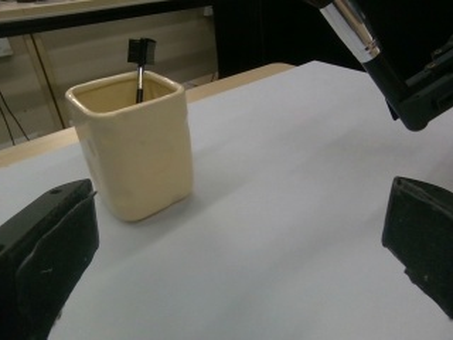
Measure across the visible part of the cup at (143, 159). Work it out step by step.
True span ≈ 12.8 cm
Endpoints: (120, 76), (158, 209)
Span in pixels = √((158 - 120)² + (209 - 76)²) = 138 px
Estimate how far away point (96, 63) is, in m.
1.457
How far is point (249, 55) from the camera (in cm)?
148.8
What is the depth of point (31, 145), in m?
0.454
